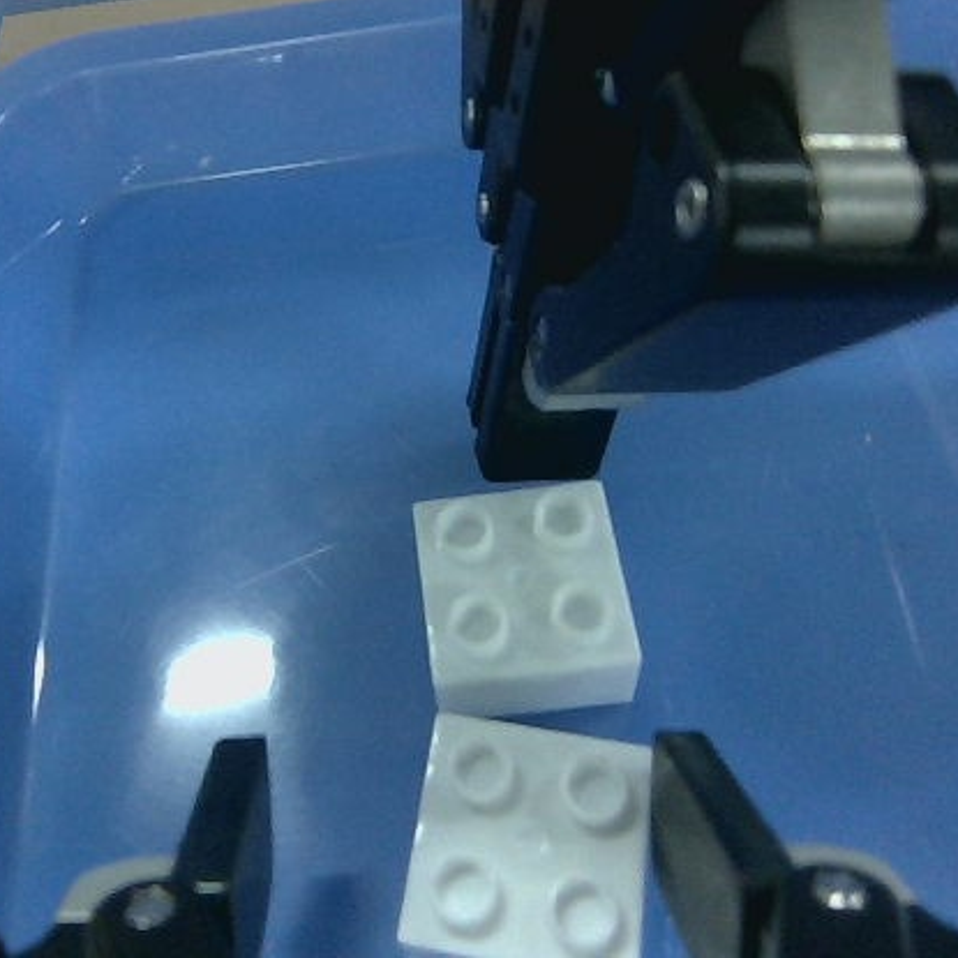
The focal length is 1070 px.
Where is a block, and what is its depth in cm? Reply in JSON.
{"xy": [536, 818], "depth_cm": 15.2}
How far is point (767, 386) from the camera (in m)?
0.21
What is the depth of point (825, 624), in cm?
18.2
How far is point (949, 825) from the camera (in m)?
0.16
